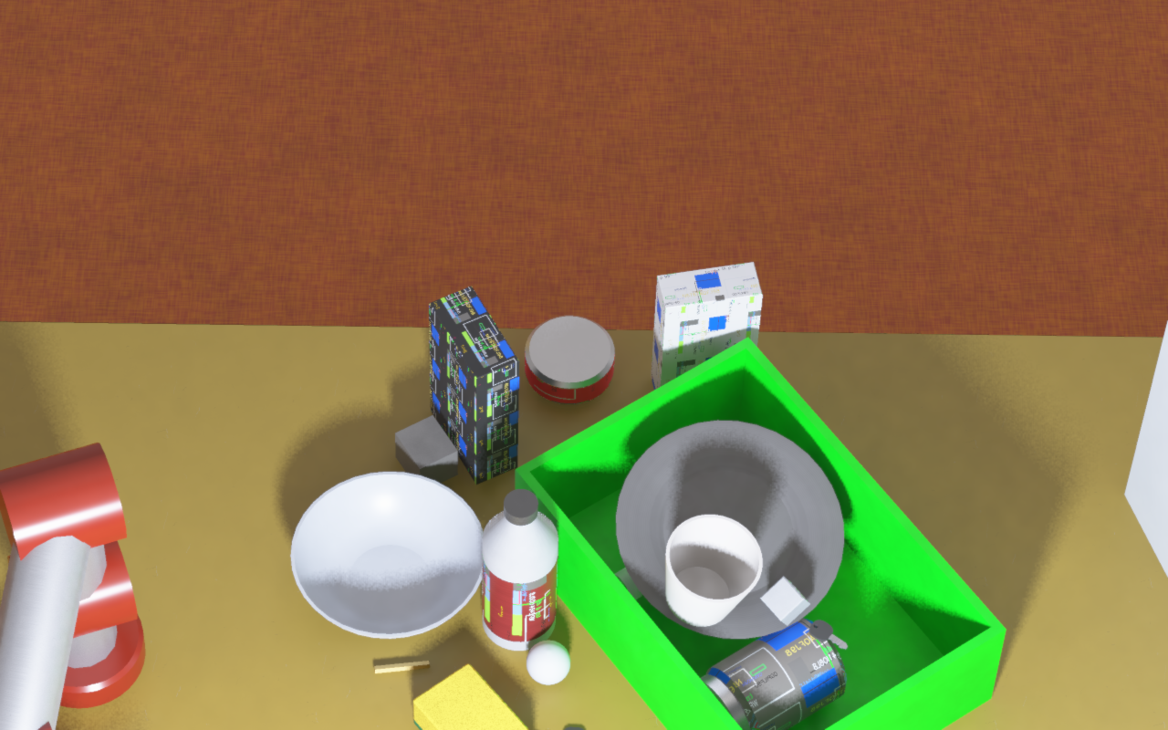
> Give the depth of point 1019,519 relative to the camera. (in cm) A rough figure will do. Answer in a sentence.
The photo places point 1019,519 at a depth of 362 cm.
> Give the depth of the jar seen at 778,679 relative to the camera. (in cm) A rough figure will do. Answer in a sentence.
The photo places the jar seen at 778,679 at a depth of 342 cm.
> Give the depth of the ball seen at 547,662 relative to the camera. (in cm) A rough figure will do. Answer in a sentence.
The photo places the ball seen at 547,662 at a depth of 348 cm.
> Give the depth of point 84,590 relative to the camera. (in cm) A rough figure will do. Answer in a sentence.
The photo places point 84,590 at a depth of 337 cm.
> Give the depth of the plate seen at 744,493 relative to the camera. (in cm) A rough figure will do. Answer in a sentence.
The photo places the plate seen at 744,493 at a depth of 351 cm.
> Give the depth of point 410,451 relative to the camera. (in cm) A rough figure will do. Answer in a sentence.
The photo places point 410,451 at a depth of 360 cm.
